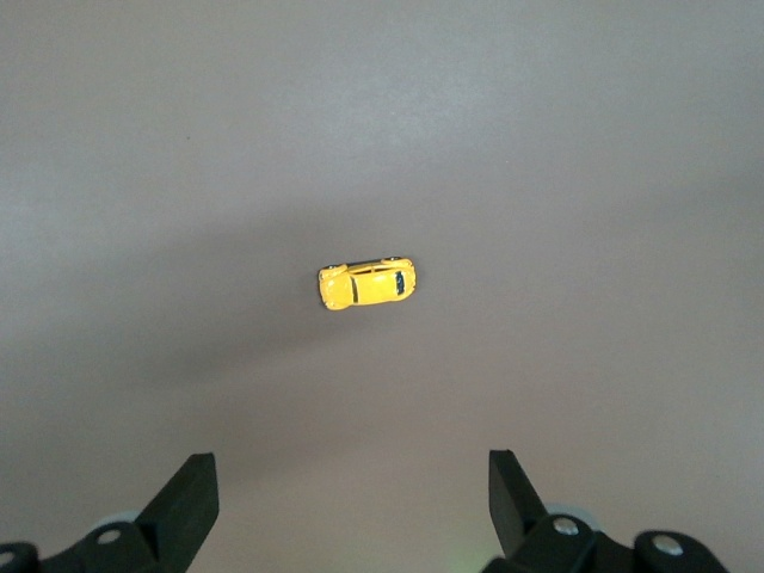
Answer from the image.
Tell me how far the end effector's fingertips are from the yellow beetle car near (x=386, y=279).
13.7 in

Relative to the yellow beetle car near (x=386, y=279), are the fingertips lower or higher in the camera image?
lower

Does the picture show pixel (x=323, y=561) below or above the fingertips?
below

